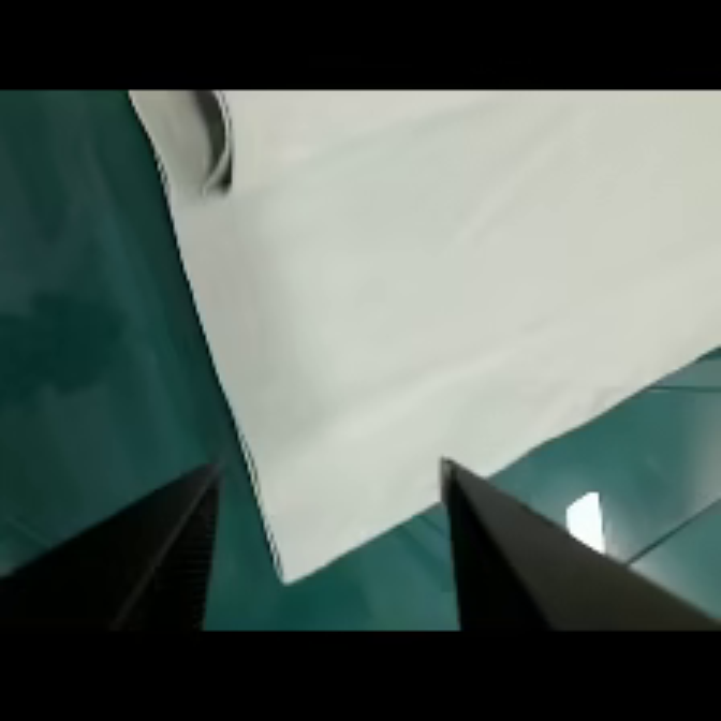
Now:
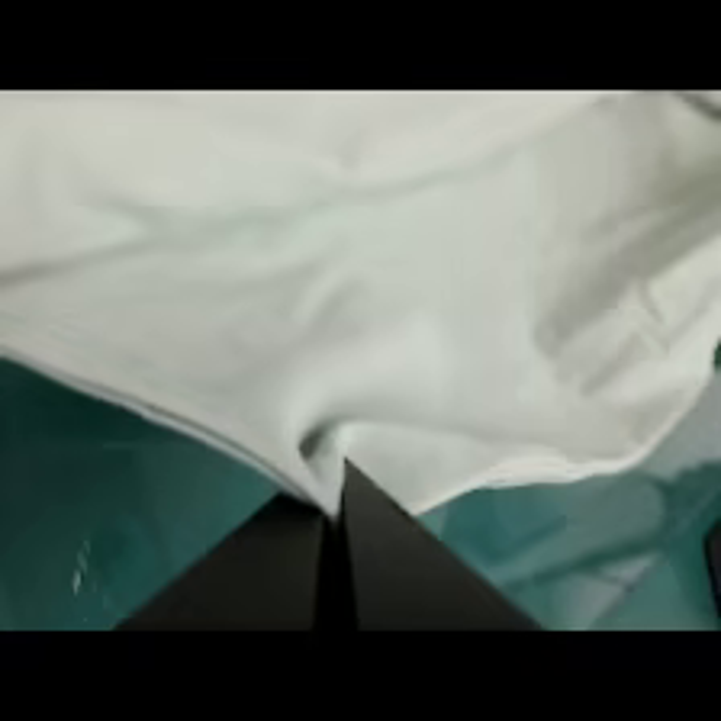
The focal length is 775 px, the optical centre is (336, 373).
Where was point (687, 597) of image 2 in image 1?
out of view
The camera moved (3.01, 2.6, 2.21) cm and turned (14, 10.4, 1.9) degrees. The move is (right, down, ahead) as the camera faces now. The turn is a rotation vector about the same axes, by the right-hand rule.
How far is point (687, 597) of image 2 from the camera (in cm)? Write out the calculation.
Match in image 1: out of view, so can't triangulate
Depth by eye ≈ 57.7 cm
